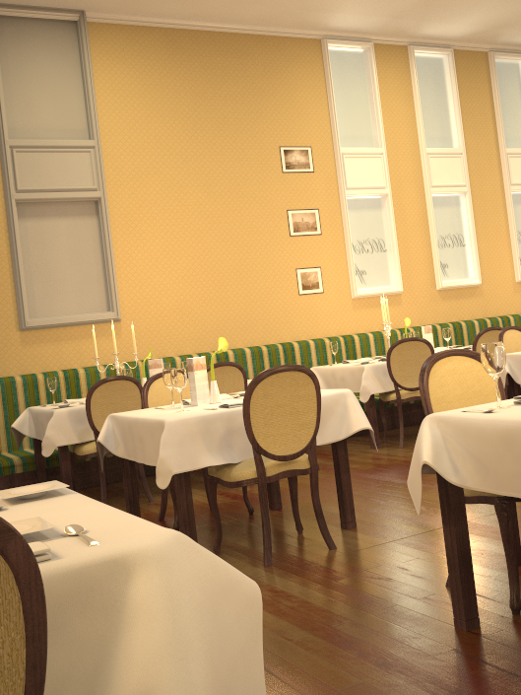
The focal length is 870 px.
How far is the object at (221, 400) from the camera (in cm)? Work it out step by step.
Edge pixels: (183, 405), (236, 399)
True span ≈ 32.4 cm
Span in the image = sqrt((236 - 183)^2 + (405 - 399)^2) = 53 px
Depth = focal length * true span / span in the image = 870 * 32.4 / 53 = 531.8 cm
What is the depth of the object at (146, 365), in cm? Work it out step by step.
Edge pixels: (149, 349), (141, 385)
True span ≈ 31.2 cm
Span in the image = sqrt((149 - 141)^2 + (385 - 349)^2) = 37 px
Depth = focal length * true span / span in the image = 870 * 31.2 / 37 = 733.6 cm
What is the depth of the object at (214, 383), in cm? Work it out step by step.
Edge pixels: (222, 337), (211, 403)
True span ≈ 38.6 cm
Span in the image = sqrt((222 - 211)^2 + (403 - 337)^2) = 67 px
Depth = focal length * true span / span in the image = 870 * 38.6 / 67 = 501.2 cm
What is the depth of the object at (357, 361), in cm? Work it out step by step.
Edge pixels: (342, 363), (373, 360)
True span ≈ 30.3 cm
Span in the image = sqrt((373 - 342)^2 + (363 - 360)^2) = 31 px
Depth = focal length * true span / span in the image = 870 * 30.3 / 31 = 850.4 cm
